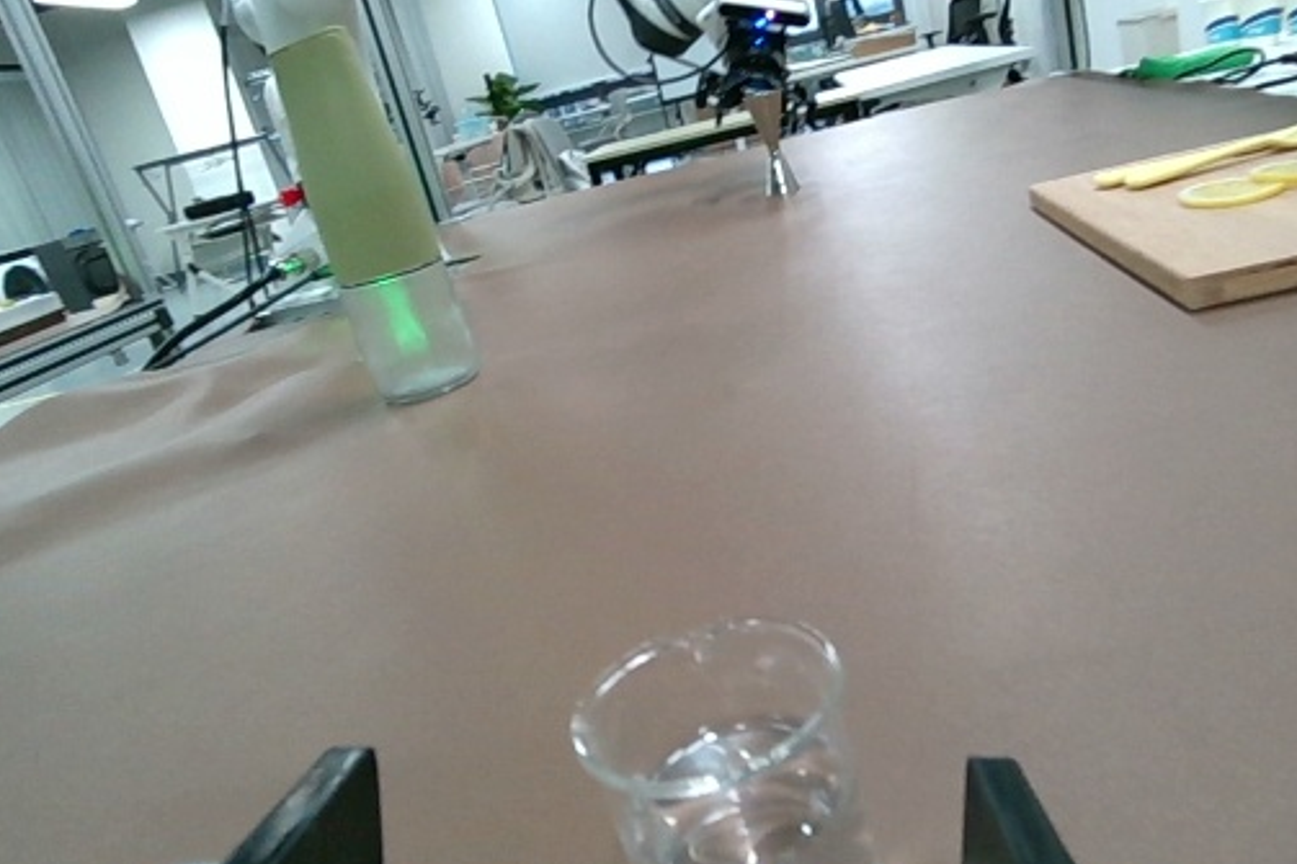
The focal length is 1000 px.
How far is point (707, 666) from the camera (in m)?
0.214
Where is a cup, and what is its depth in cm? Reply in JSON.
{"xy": [707, 731], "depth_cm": 20.5}
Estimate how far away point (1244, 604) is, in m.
0.260
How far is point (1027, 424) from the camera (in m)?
0.398
